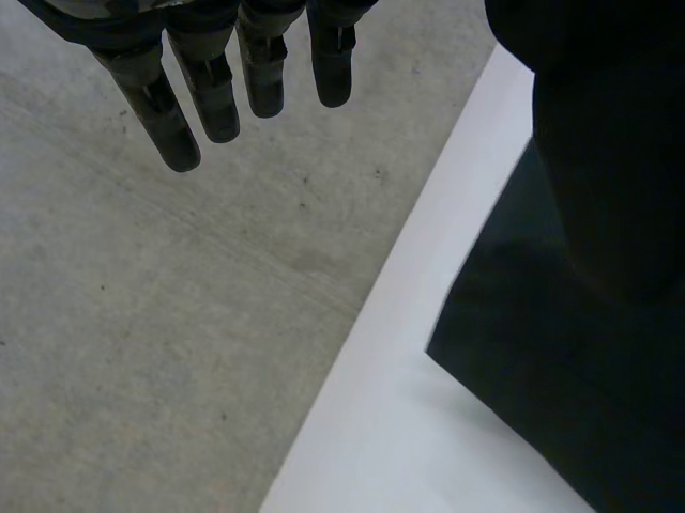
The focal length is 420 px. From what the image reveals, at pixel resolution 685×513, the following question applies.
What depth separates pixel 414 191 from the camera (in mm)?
678

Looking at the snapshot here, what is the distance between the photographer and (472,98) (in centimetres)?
70.9

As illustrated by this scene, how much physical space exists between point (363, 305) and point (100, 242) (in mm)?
367

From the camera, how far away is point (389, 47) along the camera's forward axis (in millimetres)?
705

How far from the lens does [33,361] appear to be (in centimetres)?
50.1

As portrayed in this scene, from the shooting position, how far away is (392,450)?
1.038 ft

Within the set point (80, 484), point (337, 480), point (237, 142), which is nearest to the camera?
point (337, 480)

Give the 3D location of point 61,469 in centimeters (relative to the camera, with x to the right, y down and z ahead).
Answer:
(-33.5, 24.9, 49.4)

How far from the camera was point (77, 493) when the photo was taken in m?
0.49

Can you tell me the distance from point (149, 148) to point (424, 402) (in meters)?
0.49

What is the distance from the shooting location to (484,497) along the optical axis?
0.21 meters

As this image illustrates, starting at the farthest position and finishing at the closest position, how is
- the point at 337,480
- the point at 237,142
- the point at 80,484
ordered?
the point at 237,142, the point at 80,484, the point at 337,480

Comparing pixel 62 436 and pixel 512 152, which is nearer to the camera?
pixel 512 152

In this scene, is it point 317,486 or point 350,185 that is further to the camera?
point 350,185

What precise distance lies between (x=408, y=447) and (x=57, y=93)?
60.9 centimetres

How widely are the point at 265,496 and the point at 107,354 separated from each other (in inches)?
10.85

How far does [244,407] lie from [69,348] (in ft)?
0.75

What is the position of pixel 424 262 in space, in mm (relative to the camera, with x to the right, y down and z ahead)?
(92, 3, 479)

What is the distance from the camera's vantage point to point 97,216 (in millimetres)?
544

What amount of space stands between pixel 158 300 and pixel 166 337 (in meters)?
0.05

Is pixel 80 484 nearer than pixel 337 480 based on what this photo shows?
No

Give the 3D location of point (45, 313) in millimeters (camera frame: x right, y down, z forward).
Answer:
(-367, 66, 512)

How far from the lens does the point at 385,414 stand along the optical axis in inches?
14.13
